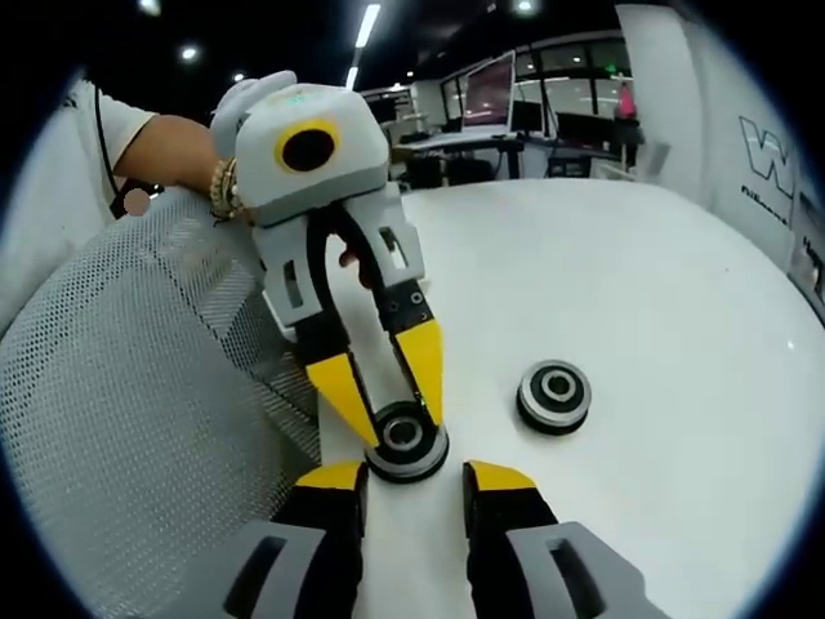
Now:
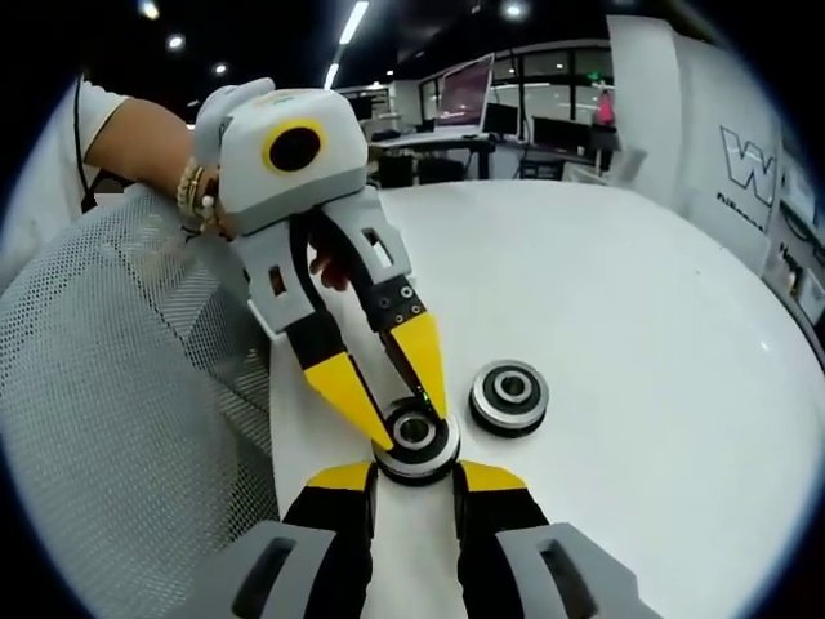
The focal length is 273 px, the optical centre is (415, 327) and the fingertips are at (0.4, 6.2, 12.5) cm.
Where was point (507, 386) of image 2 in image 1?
[553, 385]
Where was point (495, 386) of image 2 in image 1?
[542, 385]
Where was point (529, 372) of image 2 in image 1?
[573, 371]
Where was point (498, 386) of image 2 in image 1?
[545, 385]
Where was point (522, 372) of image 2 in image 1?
[567, 371]
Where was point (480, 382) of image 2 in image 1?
[528, 381]
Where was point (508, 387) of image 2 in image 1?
[554, 386]
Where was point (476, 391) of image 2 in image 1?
[524, 389]
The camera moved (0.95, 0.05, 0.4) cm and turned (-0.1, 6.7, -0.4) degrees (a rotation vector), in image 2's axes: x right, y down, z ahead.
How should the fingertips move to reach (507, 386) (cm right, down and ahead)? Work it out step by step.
Match in image 1: (553, 385)
Lens distortion: too large to triangulate
Depth by eye ≈ 13.7 cm
Right of the camera ≈ 4.8 cm
Down from the camera ≈ 3.1 cm
From the fingertips = (right, down, depth) - fingertips = (4.8, 3.1, 13.7) - (0.4, 6.2, 12.5) = (4.4, -3.1, 1.2) cm
Would the fingertips close on that exact spot? no
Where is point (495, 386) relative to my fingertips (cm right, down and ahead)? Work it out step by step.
Match in image 1: (542, 385)
Lens distortion: too large to triangulate
Depth by eye ≈ 13.2 cm
Right of the camera ≈ 4.0 cm
Down from the camera ≈ 3.0 cm
From the fingertips = (right, down, depth) - fingertips = (4.0, 3.0, 13.2) - (0.4, 6.2, 12.5) = (3.6, -3.2, 0.7) cm
Would the fingertips close on that exact spot? no
